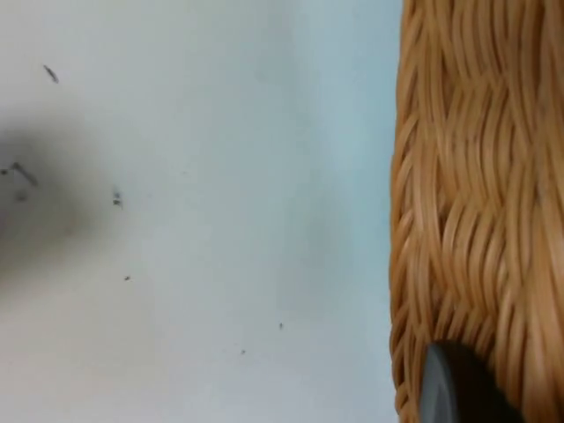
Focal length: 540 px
If I drew a straight line from the surface at column 62, row 408 to the surface at column 226, row 183, how long would it be? Use mm. A rough figure will do. Write numbers in words.
=> One hundred twenty-five millimetres
If I drew a straight line from the surface at column 150, row 122 to the surface at column 481, row 389, how long would it be? Use mm. A rough figure will do. Write numbers in words.
=> One hundred ninety-nine millimetres
If I drew a straight line from the surface at column 142, row 272 to the surface at column 26, row 397, how long would it be? Use mm. A rough figure will do. Write numbers in words.
=> Sixty-five millimetres
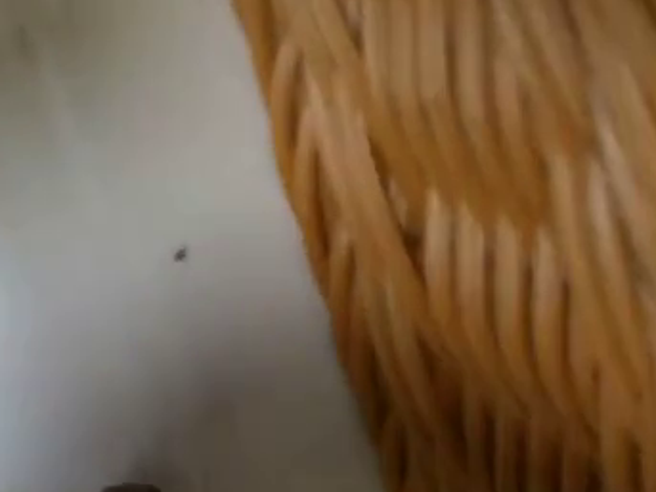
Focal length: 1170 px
If I drew a straight line from the surface at column 46, row 343 to the surface at column 20, row 445, how long would it be? Use mm. A rough figure will do. Write numbers in words.
=> Eleven millimetres
If I drew a straight line from the surface at column 6, row 370 to the surface at column 2, row 221, how long would it be? Use mm. A rough figure will do. Write numbers in words.
=> Sixteen millimetres
If I drew a straight line from the surface at column 62, row 473 to the surface at column 64, row 267, how long would it be? Use mm. A rough figure will do. Write numbers in words.
=> Twenty-three millimetres
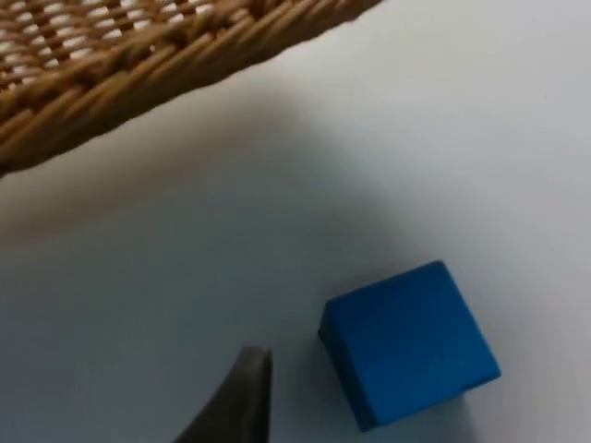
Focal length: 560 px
If I drew a straight line from the surface at column 372, row 64 to the surface at column 178, row 70, how long would it be? Use mm. A rough figure will do. Write numbers in words.
=> One hundred eighty-eight millimetres
If I drew a straight line from the surface at column 513, row 80 to the surface at column 562, row 270, how long would it be? Use mm. A rough figure will do. Write numbers in words.
=> One hundred seventeen millimetres
If I drew a straight line from the surface at column 421, row 249 to the surface at column 550, row 416, how long would it be? Use mm. A rough figure will do. Write numbers in words.
=> Ninety-four millimetres
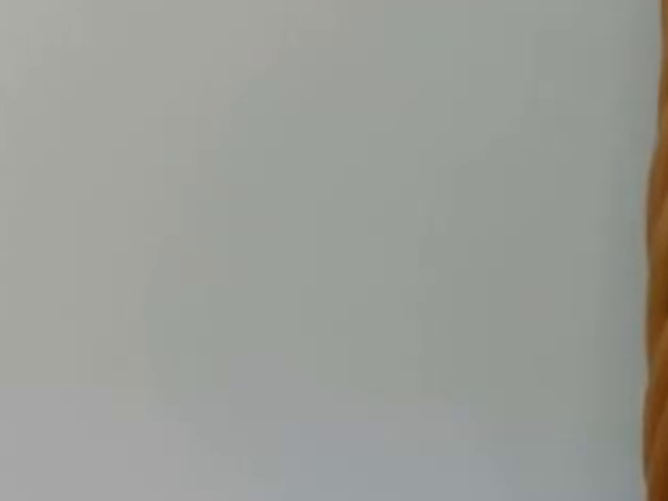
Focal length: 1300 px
If I drew a straight line from the surface at column 342, row 365 to the surface at column 141, row 423, how long would it be? Use mm. A rough figure will do. Write numbers in words.
=> Forty-one millimetres
If I drew a straight line from the surface at column 255, row 273 to the surface at column 169, row 310, how long would it be? Use mm. A rough figure will do. Write numbers in words.
=> Eighteen millimetres
If I drew a straight line from the surface at column 287, row 158 to the surface at column 500, row 75, how long would it be? Use mm. A rough figure will do. Write numbers in words.
=> Forty-seven millimetres
